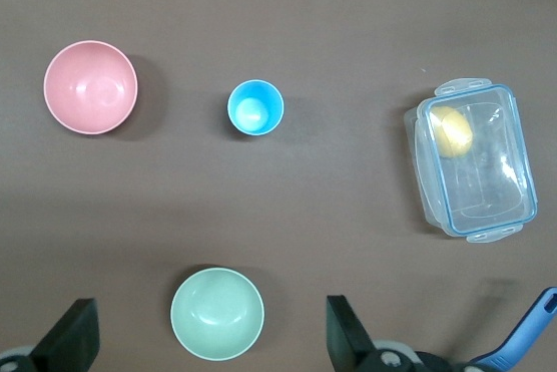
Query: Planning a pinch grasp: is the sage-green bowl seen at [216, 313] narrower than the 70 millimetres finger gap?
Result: No
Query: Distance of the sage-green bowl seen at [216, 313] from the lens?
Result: Approximately 601 millimetres
